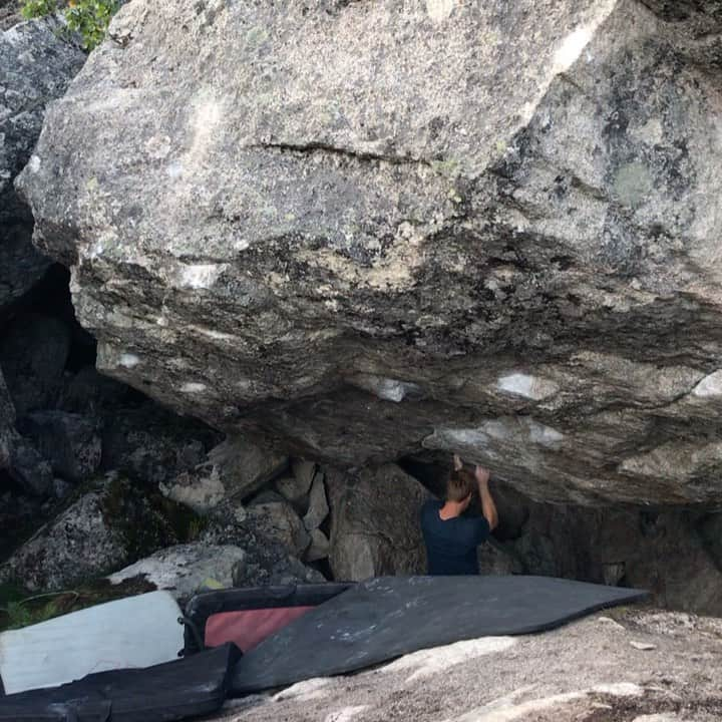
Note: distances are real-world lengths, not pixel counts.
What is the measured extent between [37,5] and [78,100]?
2250 millimetres

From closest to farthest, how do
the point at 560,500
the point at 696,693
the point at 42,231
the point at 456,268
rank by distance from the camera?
the point at 696,693, the point at 456,268, the point at 42,231, the point at 560,500

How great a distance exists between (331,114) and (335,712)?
2687 millimetres

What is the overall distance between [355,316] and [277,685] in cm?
188

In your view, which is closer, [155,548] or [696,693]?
[696,693]

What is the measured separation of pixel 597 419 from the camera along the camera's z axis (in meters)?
5.53

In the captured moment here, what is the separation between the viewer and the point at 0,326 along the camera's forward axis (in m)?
7.66

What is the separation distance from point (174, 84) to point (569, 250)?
234 centimetres

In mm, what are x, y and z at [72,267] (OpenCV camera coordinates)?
(-1675, -545, 5668)

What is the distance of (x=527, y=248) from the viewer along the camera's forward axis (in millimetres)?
4406

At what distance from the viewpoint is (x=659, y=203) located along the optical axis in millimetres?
4309

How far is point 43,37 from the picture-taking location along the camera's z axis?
6.79 metres

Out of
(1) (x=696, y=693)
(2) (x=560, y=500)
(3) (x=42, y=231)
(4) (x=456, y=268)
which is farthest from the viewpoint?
(2) (x=560, y=500)

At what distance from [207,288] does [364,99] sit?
1260mm

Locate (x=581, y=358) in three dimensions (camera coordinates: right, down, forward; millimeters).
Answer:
(1136, -13, 5035)

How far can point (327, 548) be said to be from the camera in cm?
771

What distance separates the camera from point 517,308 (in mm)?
4734

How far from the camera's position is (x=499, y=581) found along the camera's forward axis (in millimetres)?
5105

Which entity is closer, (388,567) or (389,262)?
(389,262)

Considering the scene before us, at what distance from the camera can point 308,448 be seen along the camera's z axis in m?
7.22

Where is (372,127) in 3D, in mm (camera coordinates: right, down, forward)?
(53, -1067, 4465)

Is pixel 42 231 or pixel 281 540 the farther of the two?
pixel 281 540

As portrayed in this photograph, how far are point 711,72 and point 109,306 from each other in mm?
3384
